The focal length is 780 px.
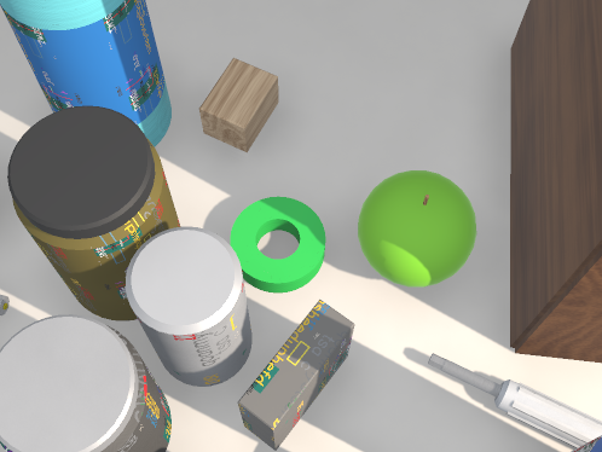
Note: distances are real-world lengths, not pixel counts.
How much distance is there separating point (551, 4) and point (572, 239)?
0.192m

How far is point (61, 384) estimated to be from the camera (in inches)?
16.10

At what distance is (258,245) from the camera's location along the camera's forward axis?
57.8 centimetres

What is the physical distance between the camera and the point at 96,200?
42.7cm

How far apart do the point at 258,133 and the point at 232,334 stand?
206 mm

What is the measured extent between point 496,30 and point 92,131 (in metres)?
0.376

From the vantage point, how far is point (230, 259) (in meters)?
0.441

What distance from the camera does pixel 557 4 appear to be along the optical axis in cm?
52.2

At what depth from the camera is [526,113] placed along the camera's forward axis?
576 mm

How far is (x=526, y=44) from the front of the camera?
1.976ft

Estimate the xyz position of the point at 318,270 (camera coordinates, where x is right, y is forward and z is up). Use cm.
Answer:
(1.3, 56.7, -3.2)

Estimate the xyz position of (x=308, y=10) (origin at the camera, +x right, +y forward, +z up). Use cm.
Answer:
(0.7, 67.6, 18.5)

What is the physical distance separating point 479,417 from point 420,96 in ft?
0.858

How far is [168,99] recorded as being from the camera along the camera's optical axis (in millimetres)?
614

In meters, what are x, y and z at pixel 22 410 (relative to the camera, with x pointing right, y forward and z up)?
(-0.145, 0.403, -0.096)

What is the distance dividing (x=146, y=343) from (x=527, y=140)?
30.6 cm

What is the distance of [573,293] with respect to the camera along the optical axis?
0.438 metres
